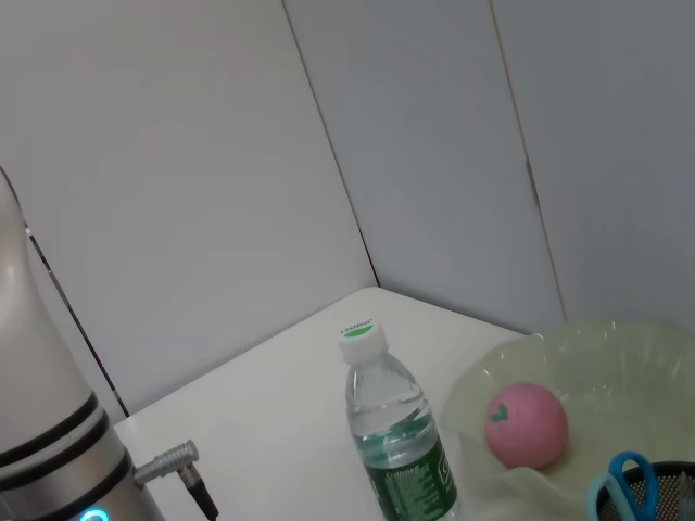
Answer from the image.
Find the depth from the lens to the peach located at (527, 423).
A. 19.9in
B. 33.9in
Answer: A
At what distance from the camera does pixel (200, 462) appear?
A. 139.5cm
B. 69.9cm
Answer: B
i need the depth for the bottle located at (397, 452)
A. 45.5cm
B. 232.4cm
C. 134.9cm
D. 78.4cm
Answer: A
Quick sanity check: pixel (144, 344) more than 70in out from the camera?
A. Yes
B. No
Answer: B
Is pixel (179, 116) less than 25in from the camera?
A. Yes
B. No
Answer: B
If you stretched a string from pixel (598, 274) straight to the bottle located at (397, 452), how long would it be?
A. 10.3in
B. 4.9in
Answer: A
